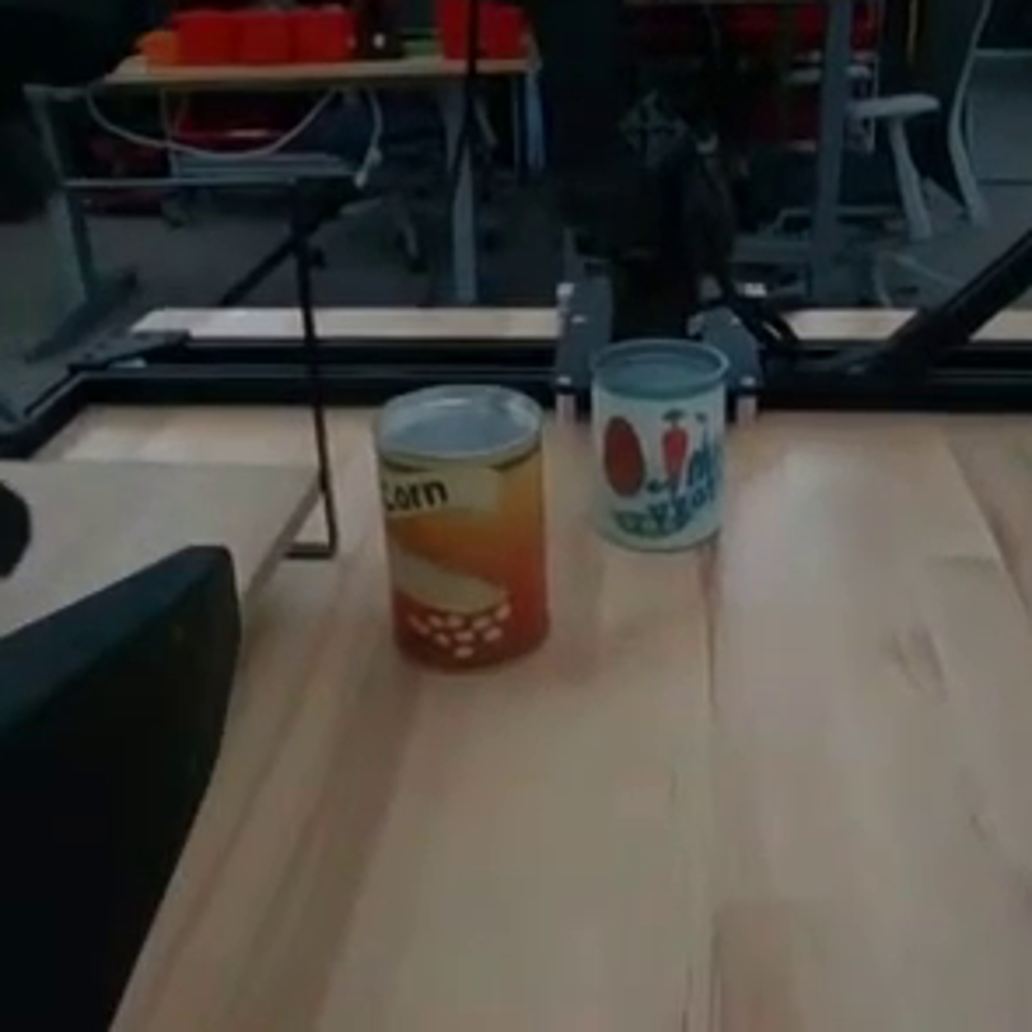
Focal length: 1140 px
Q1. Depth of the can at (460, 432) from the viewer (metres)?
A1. 0.443

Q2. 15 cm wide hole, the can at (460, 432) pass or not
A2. yes

